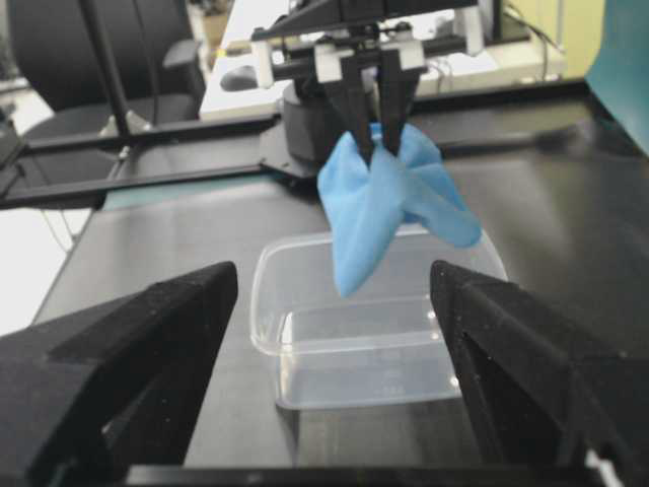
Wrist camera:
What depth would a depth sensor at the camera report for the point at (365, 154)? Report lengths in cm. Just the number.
42.5
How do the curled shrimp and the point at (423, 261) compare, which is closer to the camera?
Not in view
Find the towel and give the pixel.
(376, 214)
